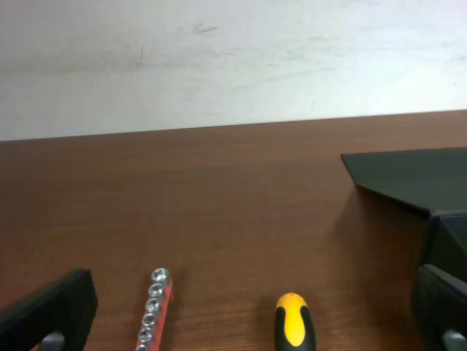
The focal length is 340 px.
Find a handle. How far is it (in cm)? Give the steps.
Pixel: (294, 329)
Edges: (275, 322), (311, 322)
Size in the image = 311 - 275 = 36 px
True size: about 2.6 cm
Distance = focal length * true size / size in the image = 340 * 2.6 / 36 = 24.6 cm
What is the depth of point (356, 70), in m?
0.579
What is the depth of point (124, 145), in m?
0.556
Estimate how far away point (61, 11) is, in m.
0.499
